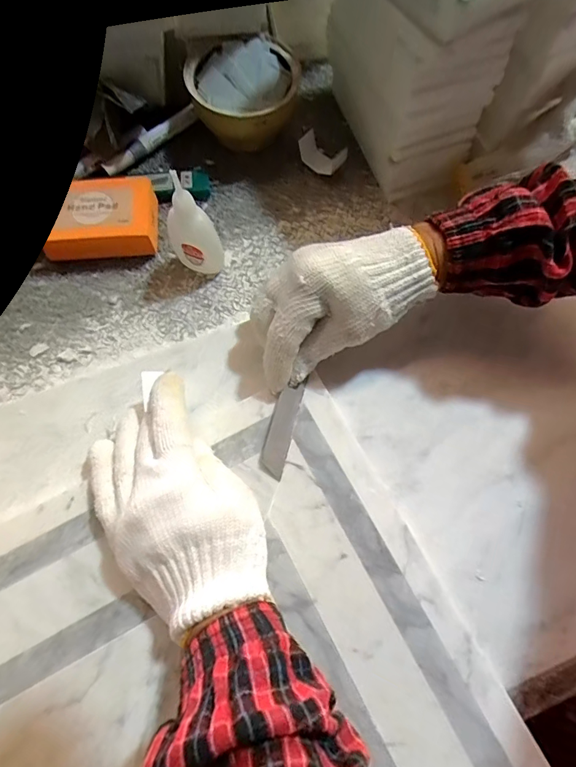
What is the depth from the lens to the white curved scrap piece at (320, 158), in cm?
41.9
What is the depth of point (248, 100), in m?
0.388
